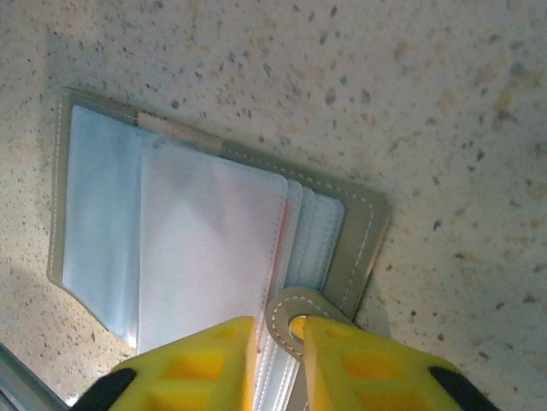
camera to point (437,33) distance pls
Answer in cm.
7.8 cm.

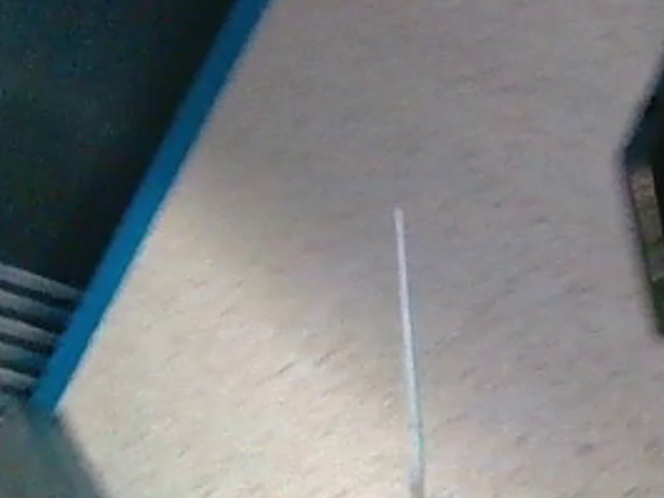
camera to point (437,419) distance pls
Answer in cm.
39.7 cm.

